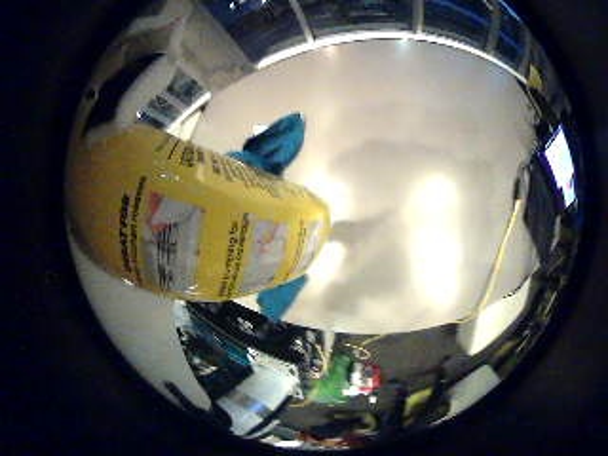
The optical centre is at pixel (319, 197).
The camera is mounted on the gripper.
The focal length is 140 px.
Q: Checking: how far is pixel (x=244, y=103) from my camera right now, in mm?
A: Somewhere near 490 millimeters.
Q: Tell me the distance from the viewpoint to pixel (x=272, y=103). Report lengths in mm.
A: Somewhere near 435 millimeters.
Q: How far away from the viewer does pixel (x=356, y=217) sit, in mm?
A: It's roughly 280 millimeters from the lens.
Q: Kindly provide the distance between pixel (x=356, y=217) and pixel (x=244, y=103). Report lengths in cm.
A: Best guess: 61.2 centimeters.
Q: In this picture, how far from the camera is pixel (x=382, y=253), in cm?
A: It's about 24.9 centimeters away.
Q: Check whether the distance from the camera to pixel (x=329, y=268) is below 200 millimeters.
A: No.
